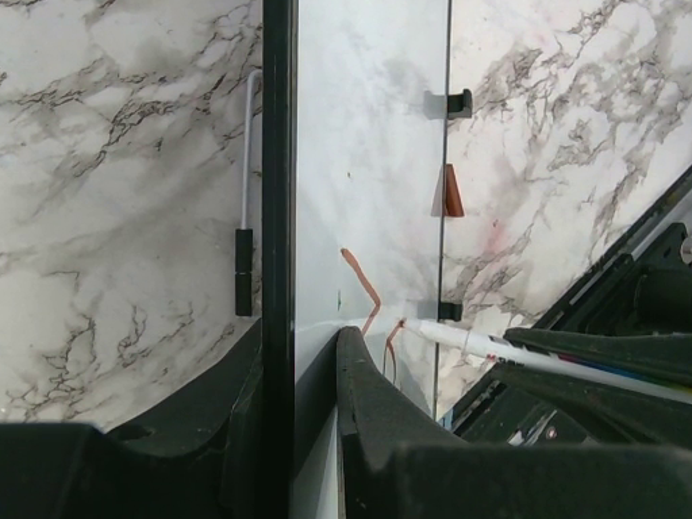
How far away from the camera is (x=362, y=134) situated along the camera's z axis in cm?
15.8

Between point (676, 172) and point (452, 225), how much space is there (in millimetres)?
338

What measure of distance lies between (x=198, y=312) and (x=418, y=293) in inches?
5.16

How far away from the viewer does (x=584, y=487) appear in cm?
3.3

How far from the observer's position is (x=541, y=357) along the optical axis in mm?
215

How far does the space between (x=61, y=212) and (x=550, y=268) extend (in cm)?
40.3

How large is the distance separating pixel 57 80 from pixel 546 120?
1.263 ft

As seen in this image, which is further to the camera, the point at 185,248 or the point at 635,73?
the point at 635,73

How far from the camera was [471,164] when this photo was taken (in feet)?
1.40

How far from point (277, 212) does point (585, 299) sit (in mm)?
489

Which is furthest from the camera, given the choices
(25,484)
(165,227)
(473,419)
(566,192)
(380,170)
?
(566,192)

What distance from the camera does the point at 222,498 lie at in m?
0.08

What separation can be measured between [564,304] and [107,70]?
428mm

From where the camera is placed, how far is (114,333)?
0.29 meters

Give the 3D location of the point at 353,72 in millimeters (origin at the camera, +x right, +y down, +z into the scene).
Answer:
(2, -51, 145)

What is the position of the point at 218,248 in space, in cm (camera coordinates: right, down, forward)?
(-7.7, -0.7, 31.5)

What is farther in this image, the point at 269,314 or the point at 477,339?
the point at 477,339

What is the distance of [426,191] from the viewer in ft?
0.97

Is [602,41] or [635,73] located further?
[635,73]

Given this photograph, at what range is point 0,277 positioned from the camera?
0.840 feet

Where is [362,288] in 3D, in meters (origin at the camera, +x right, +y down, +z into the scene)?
(0.005, 0.009, 0.163)

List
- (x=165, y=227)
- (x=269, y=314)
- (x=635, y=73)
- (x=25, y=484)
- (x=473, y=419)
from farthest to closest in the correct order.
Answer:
(x=635, y=73), (x=473, y=419), (x=165, y=227), (x=269, y=314), (x=25, y=484)

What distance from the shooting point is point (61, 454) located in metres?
0.04
